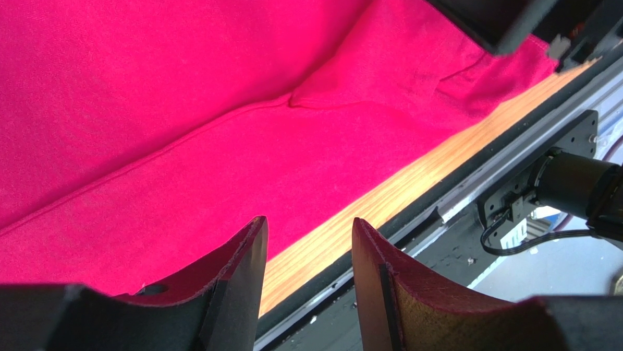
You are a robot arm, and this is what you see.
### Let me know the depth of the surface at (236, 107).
The surface at (236, 107) sits about 20.8 cm away.

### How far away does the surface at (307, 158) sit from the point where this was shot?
About 24.0 cm from the camera.

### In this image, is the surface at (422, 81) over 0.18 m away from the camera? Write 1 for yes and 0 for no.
1

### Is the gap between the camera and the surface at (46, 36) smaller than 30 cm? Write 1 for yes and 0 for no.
1

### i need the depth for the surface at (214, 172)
Maybe 21.4 cm.

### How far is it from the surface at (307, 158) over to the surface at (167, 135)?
About 9.3 cm apart.

